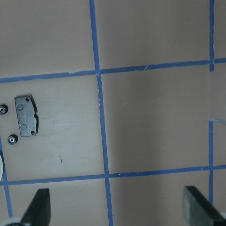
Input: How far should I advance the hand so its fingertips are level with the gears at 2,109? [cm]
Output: 32.6
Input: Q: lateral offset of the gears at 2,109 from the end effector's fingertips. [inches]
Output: 8.9 left
